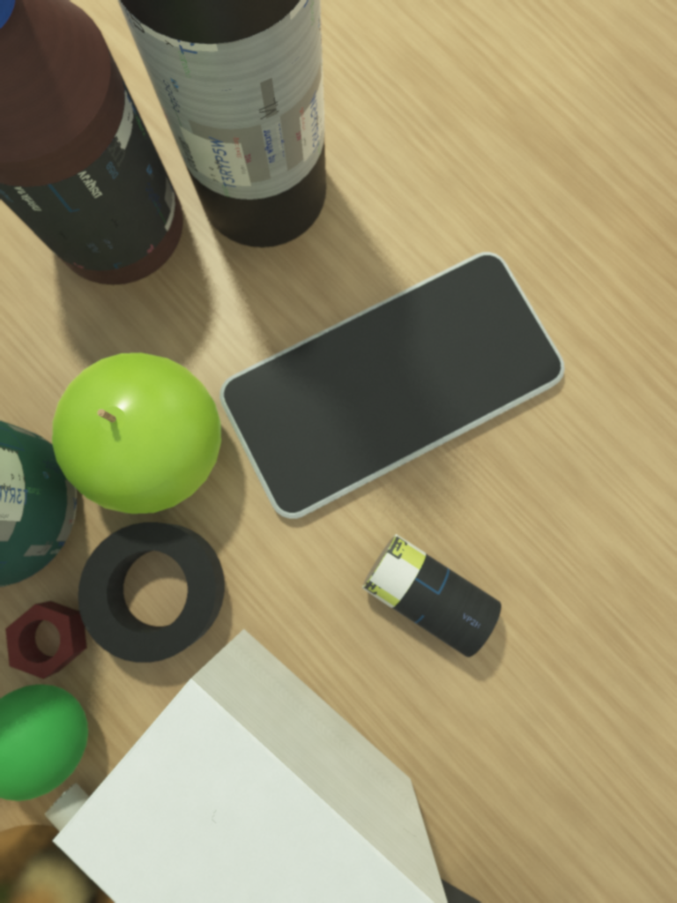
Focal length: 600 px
Input: Depth-wise, which is further back, the ball at (x=39, y=740) or the nut at (x=28, y=648)?
Options: the nut | the ball
Output: the nut
Input: Please tell me the depth of the phone at (x=390, y=384) as seen from the camera.
Options: 25.9 cm | 61.6 cm | 40.0 cm | 16.8 cm
Output: 25.9 cm
Input: What's the spatial distance between the nut at (x=28, y=648) and the phone at (x=390, y=384)?
Options: 18.6 cm | 37.5 cm | 4.6 cm | 9.3 cm
Output: 18.6 cm
Input: What is the distance between the camera and pixel (x=567, y=692)?
Options: 24.8 cm | 10.7 cm | 16.3 cm | 7.0 cm
Output: 24.8 cm
Input: Which is the closer of the two, pixel (x=170, y=85) or pixel (x=214, y=175)?
Options: pixel (x=214, y=175) | pixel (x=170, y=85)
Output: pixel (x=170, y=85)
Input: Give me the direct distance from pixel (x=514, y=546) to the ball at (x=39, y=740).
Options: 11.5 cm | 19.8 cm
Output: 19.8 cm
Input: I want to know how far pixel (x=562, y=381) is from the camera.
Options: 57.4 cm | 12.5 cm | 26.8 cm
Output: 26.8 cm
Input: Estimate the camera's range to pixel (x=307, y=68).
Options: 39.2 cm | 9.2 cm | 4.5 cm | 19.0 cm
Output: 19.0 cm
